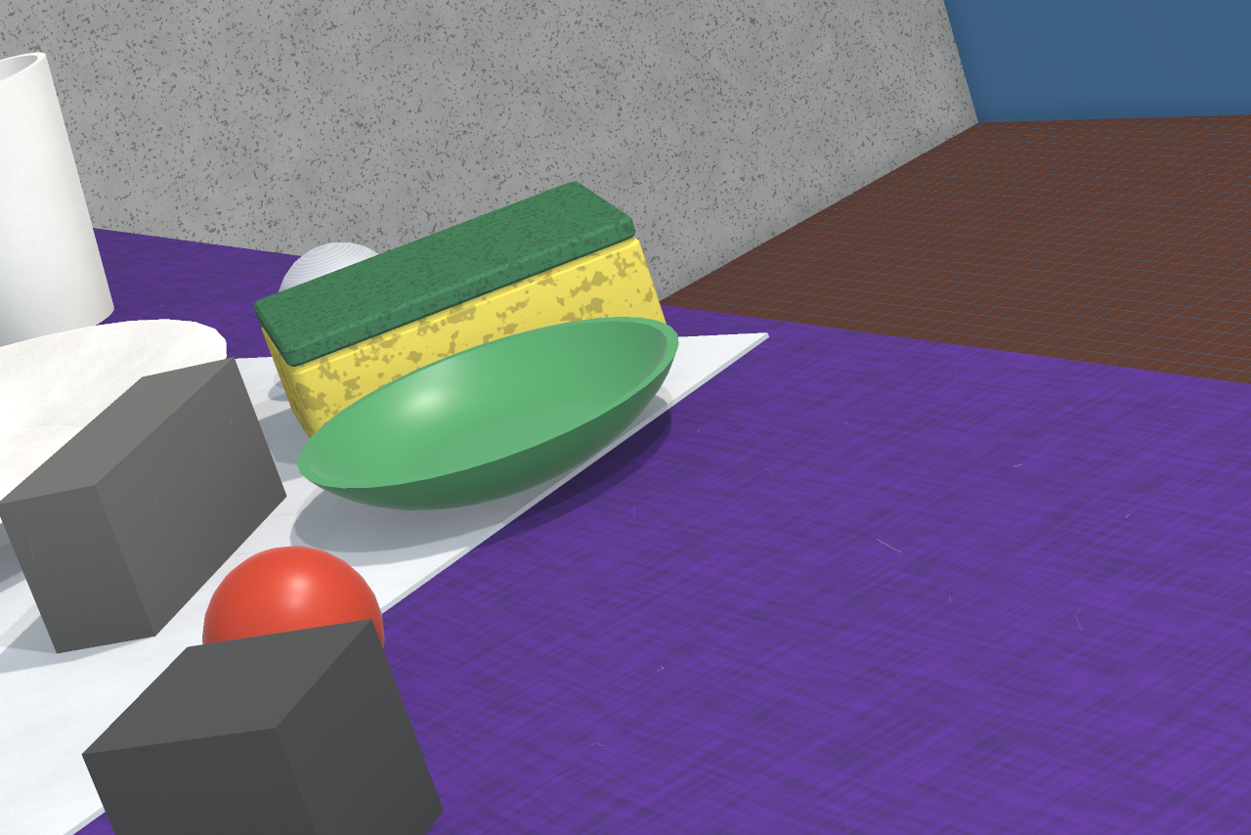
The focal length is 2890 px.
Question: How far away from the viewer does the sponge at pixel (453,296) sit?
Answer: 31.6 in.

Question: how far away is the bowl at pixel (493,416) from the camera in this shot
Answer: 31.1 in.

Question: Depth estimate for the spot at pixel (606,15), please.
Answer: 167.1 in.

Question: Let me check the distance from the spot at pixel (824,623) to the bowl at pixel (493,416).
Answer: 8.1 in.

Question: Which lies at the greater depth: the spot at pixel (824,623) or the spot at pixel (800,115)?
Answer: The spot at pixel (800,115).

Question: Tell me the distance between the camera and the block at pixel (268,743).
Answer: 20.8 in.

